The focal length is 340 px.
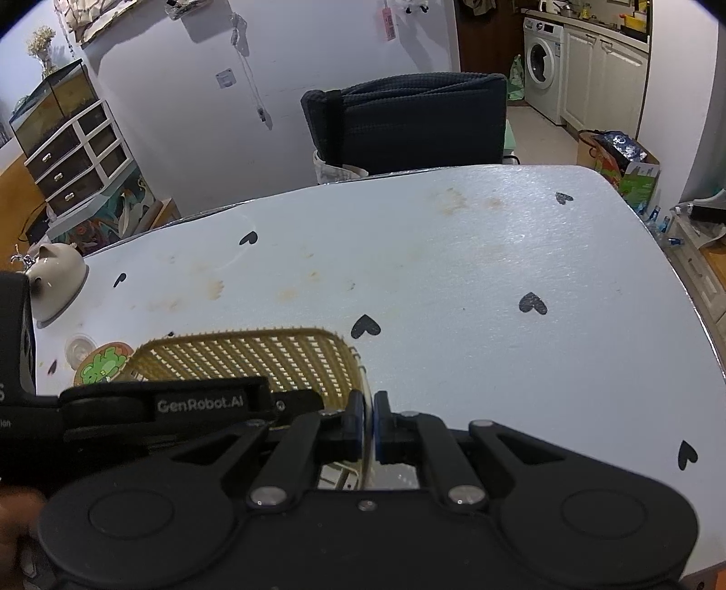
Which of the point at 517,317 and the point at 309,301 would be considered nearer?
the point at 517,317

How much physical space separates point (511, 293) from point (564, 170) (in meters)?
0.270

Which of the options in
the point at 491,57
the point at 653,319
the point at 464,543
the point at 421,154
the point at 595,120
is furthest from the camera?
the point at 491,57

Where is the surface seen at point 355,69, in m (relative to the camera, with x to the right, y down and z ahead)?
(-0.041, -0.713, 0.789)

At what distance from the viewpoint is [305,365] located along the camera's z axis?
0.199 meters

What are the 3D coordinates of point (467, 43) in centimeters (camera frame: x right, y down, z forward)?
(79.6, -223.5, 201.9)

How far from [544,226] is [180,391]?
0.389 meters

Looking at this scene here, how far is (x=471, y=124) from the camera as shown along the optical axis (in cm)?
52.7

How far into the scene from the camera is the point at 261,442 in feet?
0.251

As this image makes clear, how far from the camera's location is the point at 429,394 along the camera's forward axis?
0.262 metres

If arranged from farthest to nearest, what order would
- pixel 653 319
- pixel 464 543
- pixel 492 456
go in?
pixel 653 319 → pixel 492 456 → pixel 464 543

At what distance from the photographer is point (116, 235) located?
878mm

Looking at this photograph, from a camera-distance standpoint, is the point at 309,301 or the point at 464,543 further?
the point at 309,301

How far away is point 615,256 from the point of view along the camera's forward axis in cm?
30.6

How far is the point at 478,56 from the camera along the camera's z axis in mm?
2120

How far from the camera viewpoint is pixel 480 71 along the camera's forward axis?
7.376ft

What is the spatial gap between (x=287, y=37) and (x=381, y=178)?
68.5 centimetres

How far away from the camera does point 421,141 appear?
556 mm

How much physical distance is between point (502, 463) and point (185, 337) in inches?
7.99

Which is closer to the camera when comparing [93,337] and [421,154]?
[93,337]

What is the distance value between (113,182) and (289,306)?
1.040 meters

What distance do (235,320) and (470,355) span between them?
243 mm

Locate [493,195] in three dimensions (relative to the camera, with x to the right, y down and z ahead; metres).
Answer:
(0.159, -0.154, 0.394)
